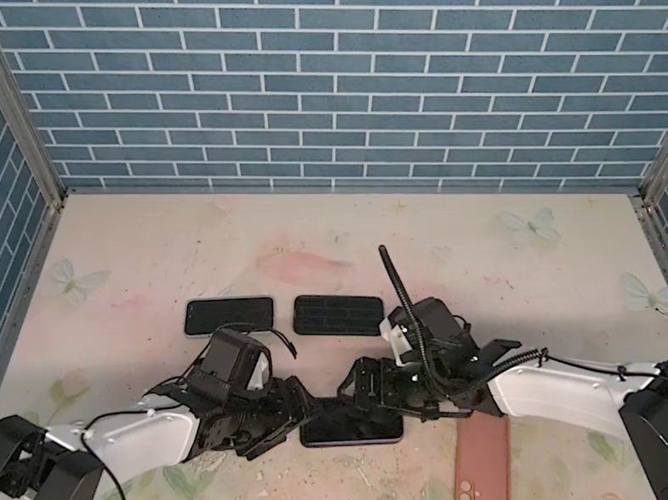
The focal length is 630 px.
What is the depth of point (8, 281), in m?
1.106
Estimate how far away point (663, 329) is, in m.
1.056
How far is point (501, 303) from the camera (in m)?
1.078
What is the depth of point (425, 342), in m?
0.739
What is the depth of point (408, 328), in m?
0.758
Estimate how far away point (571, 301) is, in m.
1.082
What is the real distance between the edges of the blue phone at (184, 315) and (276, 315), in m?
0.155
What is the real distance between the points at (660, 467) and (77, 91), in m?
1.028
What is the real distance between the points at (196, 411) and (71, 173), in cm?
77.1
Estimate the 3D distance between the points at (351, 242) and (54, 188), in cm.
60.3
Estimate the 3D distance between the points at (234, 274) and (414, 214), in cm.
36.4
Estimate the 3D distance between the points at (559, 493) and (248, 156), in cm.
78.3
